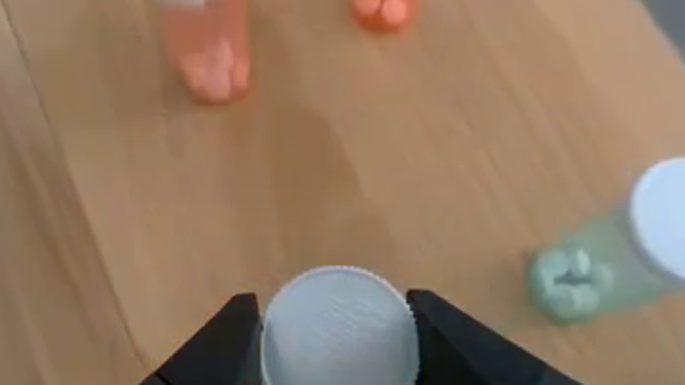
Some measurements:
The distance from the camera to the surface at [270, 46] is 20.1 centimetres.
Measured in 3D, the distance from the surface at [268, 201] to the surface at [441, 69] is 7.1 centimetres.
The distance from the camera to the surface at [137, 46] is 19.7 centimetres.
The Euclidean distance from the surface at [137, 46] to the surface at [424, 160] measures 9.9 centimetres.
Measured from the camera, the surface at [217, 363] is 7.5 centimetres away.
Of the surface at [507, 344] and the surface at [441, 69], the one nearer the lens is the surface at [507, 344].
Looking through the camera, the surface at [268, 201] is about 18.3 centimetres away.
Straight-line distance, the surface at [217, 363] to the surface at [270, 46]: 14.4 centimetres.
